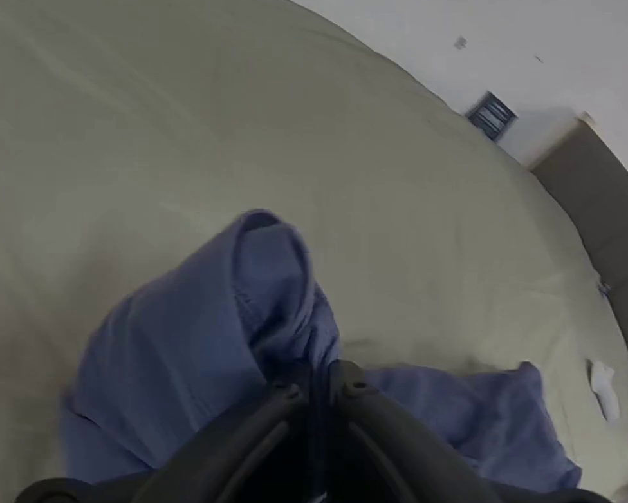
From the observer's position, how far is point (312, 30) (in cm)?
73.2

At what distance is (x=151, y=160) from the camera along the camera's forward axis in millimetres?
288

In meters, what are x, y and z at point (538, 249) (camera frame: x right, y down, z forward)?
(0.517, 0.006, 0.743)

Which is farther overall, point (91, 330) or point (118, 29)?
point (118, 29)

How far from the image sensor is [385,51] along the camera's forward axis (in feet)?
3.335

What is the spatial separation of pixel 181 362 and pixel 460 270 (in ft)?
1.517

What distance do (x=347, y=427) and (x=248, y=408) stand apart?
0.024 meters

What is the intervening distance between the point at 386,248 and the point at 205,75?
301mm

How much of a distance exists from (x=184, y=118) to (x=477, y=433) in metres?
0.407

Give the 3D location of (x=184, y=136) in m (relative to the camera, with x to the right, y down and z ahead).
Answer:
(-0.125, -0.108, 0.324)

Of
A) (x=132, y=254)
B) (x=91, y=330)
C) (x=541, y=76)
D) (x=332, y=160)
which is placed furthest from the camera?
(x=541, y=76)

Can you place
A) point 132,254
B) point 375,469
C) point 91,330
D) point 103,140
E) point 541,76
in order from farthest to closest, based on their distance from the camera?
1. point 541,76
2. point 103,140
3. point 132,254
4. point 91,330
5. point 375,469

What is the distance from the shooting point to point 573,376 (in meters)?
0.542

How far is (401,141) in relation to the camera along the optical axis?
619 mm

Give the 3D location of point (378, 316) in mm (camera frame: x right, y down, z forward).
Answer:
(62, 64, 348)

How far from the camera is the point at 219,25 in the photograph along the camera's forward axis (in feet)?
1.622

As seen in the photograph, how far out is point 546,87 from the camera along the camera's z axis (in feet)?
3.528

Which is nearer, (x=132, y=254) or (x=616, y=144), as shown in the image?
(x=132, y=254)

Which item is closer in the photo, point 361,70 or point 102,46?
point 102,46

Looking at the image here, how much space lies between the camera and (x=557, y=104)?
1.125 meters

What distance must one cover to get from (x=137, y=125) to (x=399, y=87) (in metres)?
0.719

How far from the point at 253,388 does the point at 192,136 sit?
299mm

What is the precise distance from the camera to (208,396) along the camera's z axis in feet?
0.305
